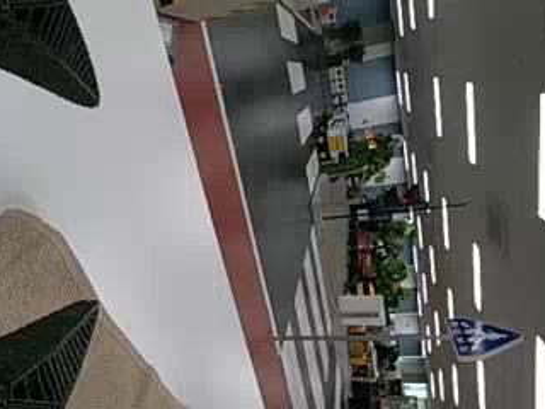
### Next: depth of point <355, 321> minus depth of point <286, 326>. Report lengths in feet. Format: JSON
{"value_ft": 11.1}

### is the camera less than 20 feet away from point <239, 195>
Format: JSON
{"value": true}

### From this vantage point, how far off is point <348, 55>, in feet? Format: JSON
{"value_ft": 39.8}

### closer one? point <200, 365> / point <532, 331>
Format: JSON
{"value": "point <200, 365>"}

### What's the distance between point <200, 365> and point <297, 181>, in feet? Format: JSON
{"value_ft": 17.9}

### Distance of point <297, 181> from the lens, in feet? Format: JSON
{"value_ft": 19.3}

